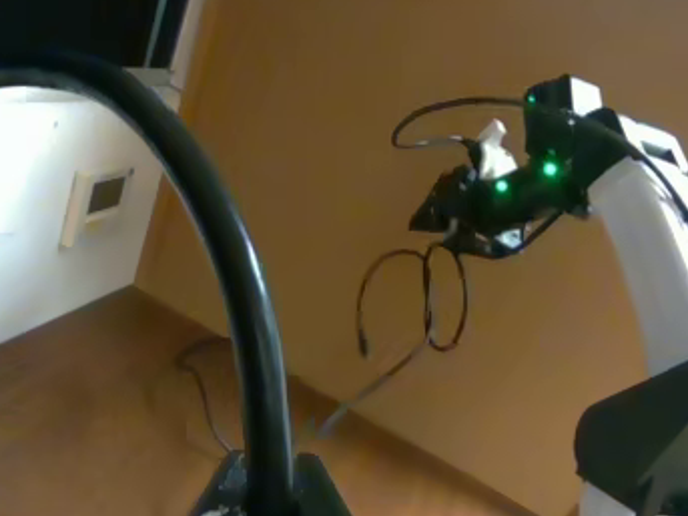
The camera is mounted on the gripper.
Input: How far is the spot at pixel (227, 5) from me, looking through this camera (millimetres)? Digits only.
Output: 1009
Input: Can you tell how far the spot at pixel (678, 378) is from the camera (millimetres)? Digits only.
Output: 439
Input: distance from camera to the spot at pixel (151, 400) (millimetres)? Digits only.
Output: 917
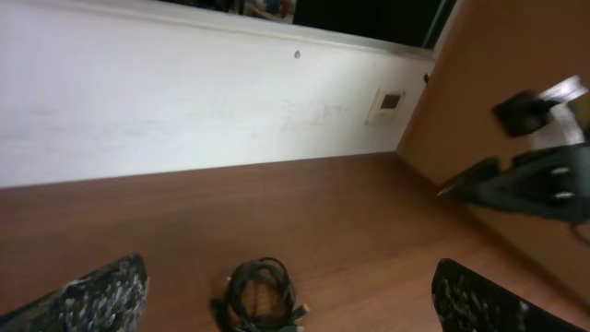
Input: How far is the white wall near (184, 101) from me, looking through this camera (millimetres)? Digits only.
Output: 688
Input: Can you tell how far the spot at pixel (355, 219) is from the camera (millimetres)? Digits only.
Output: 805
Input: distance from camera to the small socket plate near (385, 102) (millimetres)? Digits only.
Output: 1024
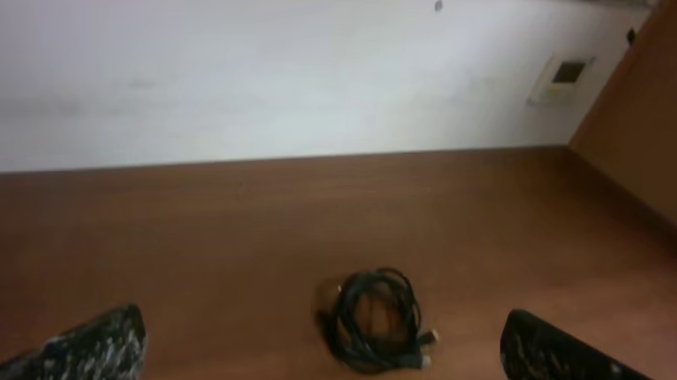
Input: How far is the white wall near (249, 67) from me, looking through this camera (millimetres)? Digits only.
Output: 665
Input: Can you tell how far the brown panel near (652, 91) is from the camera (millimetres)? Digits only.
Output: 896
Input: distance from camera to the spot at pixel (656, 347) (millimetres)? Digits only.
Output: 596
